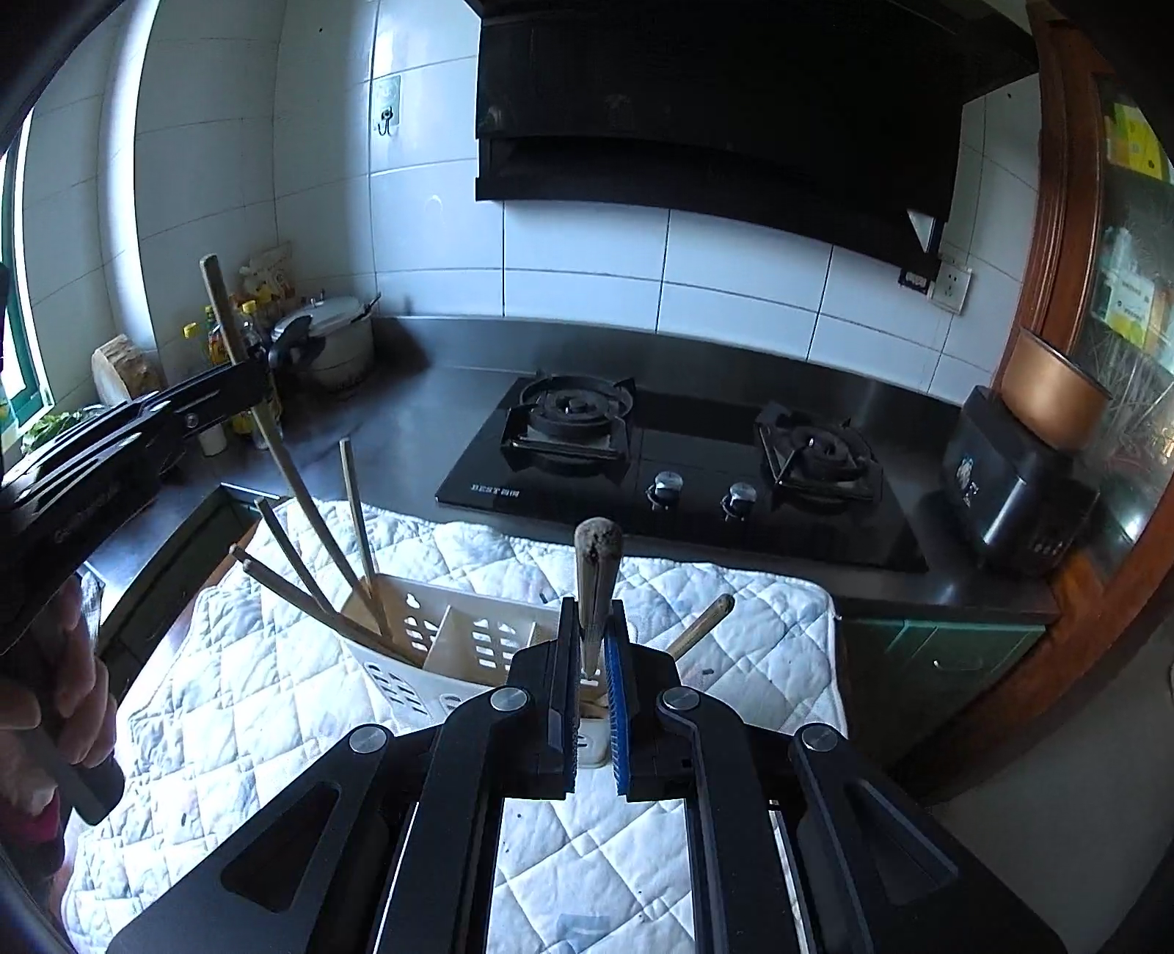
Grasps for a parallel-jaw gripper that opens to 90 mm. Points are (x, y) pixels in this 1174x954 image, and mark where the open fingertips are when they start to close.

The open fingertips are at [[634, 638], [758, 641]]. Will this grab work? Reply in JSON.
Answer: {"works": true}

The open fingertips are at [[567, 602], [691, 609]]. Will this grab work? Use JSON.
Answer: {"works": false, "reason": "misses"}

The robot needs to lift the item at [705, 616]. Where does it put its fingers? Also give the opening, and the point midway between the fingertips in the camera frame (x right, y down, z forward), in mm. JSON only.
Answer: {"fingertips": [[691, 604], [706, 680]], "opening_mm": 42, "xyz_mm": [52, 64, 195]}

